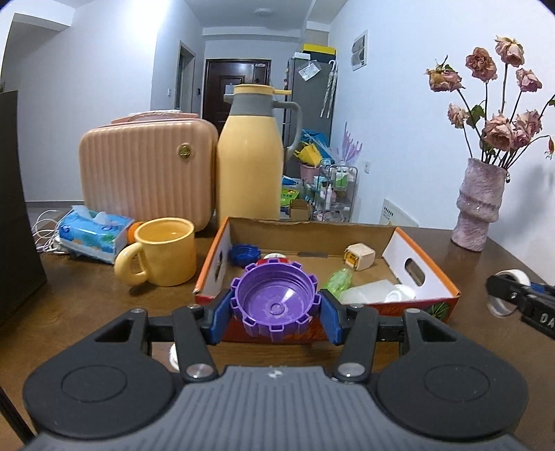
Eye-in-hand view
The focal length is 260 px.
For this photo, is the box at (421,274) or the purple cap at (274,300) closer to the camera? -> the purple cap
I'm trying to figure out if the point at (484,228) or the point at (446,237) is closer to the camera. Which? -> the point at (484,228)
How far does the point at (260,61) lie from the point of view of this shot? A rough figure will do. Write numbers in words. -> three hundred ninety centimetres
